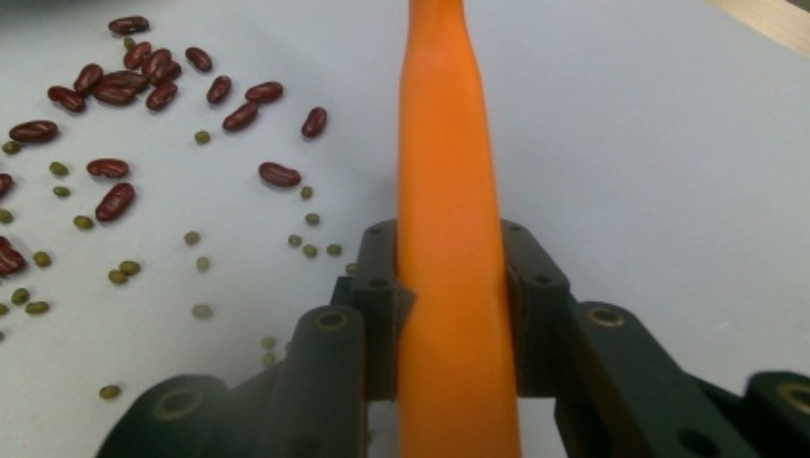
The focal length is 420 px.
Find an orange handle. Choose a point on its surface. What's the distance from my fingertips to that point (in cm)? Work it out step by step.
Where the fingertips would meet: pixel (437, 259), depth ≈ 11.2 cm
Orange handle: pixel (457, 395), depth ≈ 7.2 cm
Ahead = object depth - fingertip depth = 7.2 - 11.2 = -4.0 cm
Right of the fingertips ≈ 0.0 cm
Down from the fingertips ≈ 2.1 cm
Distance = √(ahead² + right² + down²) = √((-4.0)² + 0.0² + 2.1²) = 4.5 cm
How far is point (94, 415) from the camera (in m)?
0.12
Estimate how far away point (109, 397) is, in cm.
12.2
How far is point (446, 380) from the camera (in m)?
0.07
